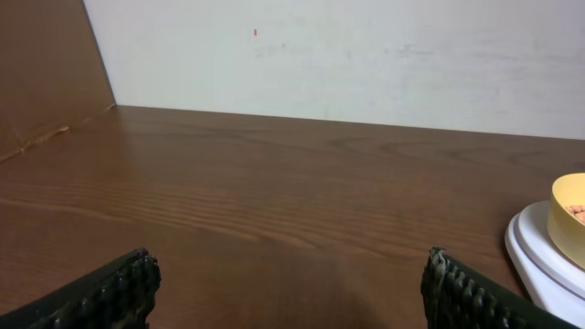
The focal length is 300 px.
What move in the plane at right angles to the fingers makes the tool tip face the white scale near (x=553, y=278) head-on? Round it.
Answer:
Right 9in and down 5in.
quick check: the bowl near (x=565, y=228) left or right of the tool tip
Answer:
Right.
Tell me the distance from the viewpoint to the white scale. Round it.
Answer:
10in.
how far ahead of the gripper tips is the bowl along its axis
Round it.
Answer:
5in.
